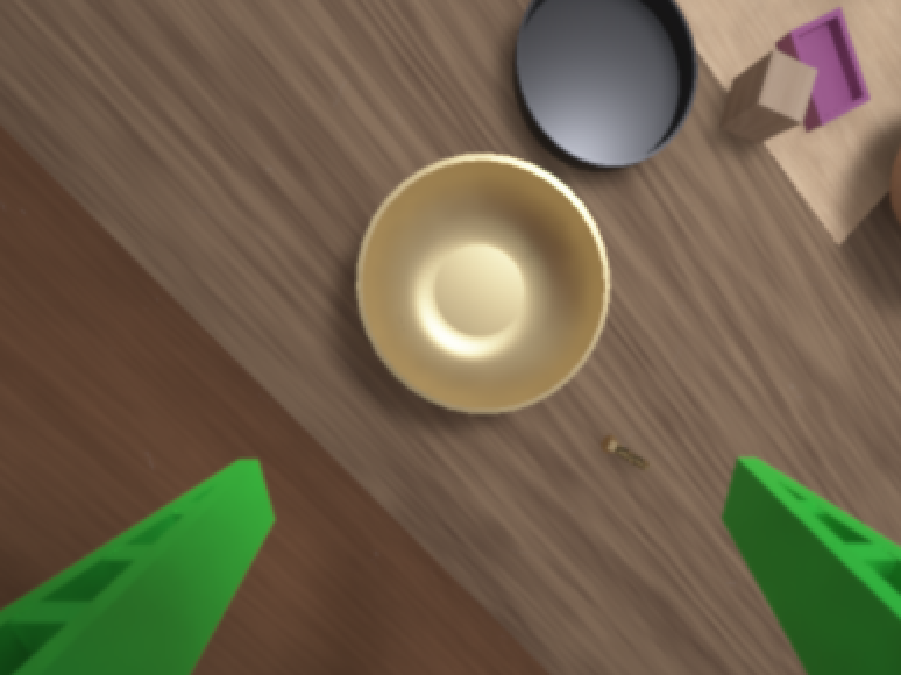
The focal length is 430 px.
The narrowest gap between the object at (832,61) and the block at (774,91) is 1.8cm.
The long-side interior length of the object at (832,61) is 6.3cm.
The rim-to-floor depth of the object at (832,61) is 0.8cm.
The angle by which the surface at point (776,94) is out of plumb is 89°.
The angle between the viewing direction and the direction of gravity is 6°.
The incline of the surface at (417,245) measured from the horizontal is 35°.
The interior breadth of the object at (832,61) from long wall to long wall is 3.9cm.
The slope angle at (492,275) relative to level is 0°.
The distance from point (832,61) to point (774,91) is 10.0cm.
